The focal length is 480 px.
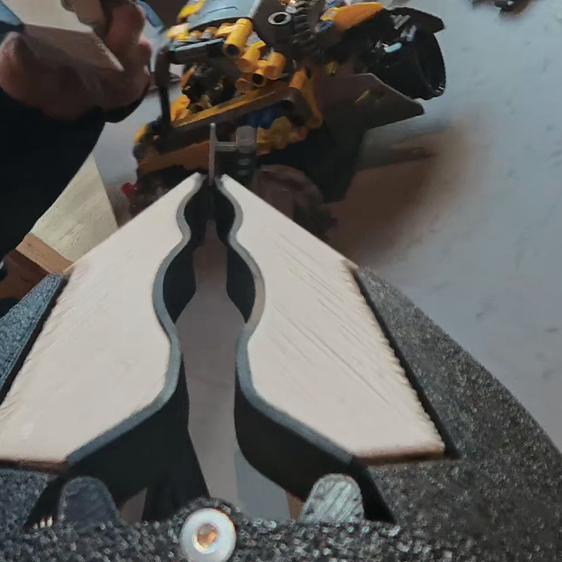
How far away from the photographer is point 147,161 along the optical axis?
0.24m

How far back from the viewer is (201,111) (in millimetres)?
233

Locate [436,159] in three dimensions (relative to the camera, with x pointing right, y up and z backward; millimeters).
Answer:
(62, 52, -205)

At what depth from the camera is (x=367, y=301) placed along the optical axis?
0.09 m

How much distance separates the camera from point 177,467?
18.7 centimetres

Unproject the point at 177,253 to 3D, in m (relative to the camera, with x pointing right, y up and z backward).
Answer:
(-0.023, 0.007, -0.099)

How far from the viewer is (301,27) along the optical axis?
7.31 inches

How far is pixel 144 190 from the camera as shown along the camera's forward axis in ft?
0.87

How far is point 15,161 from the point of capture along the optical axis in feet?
1.17

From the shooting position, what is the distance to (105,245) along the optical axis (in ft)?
0.32

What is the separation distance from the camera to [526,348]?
14.9 cm
